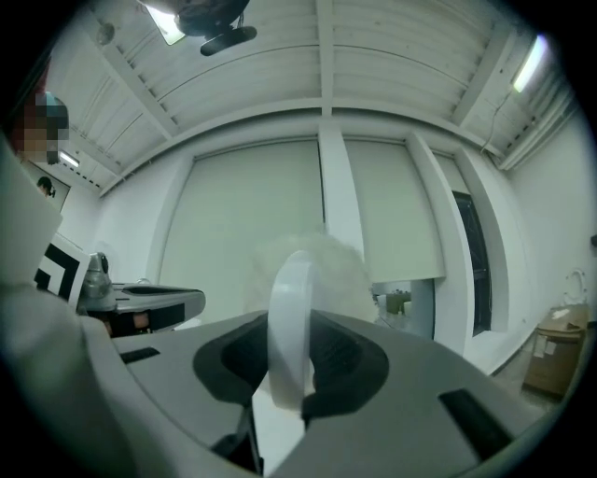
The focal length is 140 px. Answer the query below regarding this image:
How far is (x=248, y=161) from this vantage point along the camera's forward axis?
1273 millimetres

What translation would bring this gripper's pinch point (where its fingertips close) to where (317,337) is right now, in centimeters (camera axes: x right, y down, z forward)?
(2.1, 1.3, -1.8)

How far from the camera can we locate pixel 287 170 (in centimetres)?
118.3

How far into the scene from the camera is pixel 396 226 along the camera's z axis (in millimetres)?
983

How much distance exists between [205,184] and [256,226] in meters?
0.855

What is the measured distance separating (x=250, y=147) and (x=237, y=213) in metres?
0.812

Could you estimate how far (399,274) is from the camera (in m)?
0.904

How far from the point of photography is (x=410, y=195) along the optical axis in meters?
1.023

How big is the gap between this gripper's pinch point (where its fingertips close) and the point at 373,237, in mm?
1055

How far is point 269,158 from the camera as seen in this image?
4.096ft

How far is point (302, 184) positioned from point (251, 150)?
29.83 inches

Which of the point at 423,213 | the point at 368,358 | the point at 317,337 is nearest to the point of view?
the point at 368,358

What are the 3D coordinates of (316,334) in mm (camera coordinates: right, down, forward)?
(13, 64, 89)

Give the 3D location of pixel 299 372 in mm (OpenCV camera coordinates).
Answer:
(2, 96, 83)

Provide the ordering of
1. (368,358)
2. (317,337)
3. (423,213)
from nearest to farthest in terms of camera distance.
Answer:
(368,358) → (317,337) → (423,213)

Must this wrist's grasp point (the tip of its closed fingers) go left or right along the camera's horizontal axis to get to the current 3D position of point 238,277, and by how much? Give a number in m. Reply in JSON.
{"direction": "left", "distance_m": 0.440}

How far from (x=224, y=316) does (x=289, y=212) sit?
94.7 cm

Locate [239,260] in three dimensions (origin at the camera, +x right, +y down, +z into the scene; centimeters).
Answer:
(-45.0, 13.2, 102.9)

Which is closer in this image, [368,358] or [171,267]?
[368,358]

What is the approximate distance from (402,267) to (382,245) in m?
0.232

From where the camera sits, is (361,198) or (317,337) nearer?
(317,337)

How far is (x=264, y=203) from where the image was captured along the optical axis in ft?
3.707

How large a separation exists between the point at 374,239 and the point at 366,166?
27.14 inches

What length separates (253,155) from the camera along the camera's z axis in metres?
1.287

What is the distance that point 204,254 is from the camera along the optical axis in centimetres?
107.8

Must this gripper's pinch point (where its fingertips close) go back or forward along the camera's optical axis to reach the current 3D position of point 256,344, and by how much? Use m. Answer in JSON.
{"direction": "back", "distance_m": 0.028}
